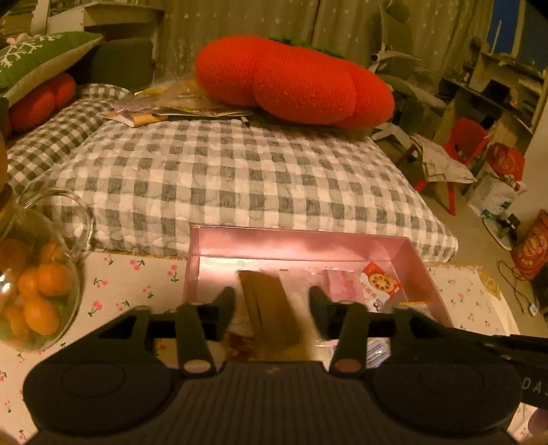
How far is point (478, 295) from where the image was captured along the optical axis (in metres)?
0.298

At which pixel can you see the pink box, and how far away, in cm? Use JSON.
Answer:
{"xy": [308, 244], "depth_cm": 27.0}

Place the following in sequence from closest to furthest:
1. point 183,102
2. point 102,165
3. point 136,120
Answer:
point 102,165, point 136,120, point 183,102

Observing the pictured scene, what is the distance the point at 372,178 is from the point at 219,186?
199 mm

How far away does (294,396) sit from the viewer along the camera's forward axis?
49 millimetres

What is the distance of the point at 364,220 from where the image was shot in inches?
11.24

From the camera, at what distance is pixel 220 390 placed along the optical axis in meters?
0.050

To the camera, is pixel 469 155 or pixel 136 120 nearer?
pixel 136 120

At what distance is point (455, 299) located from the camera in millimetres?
282

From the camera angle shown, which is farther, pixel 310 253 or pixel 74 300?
pixel 310 253

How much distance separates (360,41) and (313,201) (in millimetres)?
1790

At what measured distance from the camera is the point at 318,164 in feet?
1.003

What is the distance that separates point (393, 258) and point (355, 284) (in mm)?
89

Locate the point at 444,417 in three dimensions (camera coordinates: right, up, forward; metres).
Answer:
(0.037, -0.040, 0.034)

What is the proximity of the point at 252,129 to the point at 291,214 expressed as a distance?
6.31 inches

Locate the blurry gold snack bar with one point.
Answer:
[271,308]

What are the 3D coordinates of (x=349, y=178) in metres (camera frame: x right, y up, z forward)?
(0.097, 0.068, 0.302)

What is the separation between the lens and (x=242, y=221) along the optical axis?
25.7 cm

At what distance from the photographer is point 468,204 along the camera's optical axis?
128.0cm
